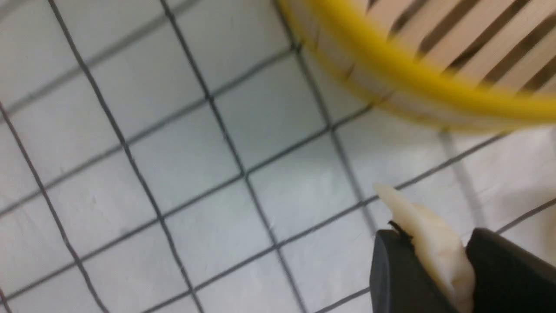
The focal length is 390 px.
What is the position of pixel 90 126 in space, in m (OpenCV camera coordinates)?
(-0.094, -0.017, 0.195)

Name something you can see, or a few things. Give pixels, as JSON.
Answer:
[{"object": "pale held dumpling", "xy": [434, 243]}]

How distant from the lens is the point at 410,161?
0.190 m

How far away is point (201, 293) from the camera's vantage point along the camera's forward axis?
0.205 metres

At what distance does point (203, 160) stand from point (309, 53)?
0.073 m

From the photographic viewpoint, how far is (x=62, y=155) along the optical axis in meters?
0.198

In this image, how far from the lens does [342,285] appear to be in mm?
201

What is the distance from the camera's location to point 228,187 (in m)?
0.197

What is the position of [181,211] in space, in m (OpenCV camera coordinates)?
(-0.050, 0.026, 0.199)

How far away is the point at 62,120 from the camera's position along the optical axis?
0.640ft

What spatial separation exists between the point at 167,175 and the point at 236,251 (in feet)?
0.170

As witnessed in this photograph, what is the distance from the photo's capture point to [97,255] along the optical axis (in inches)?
8.05

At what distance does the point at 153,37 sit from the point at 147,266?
0.377 feet

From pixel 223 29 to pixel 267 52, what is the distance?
2.3cm

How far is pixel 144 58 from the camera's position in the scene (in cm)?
18.8
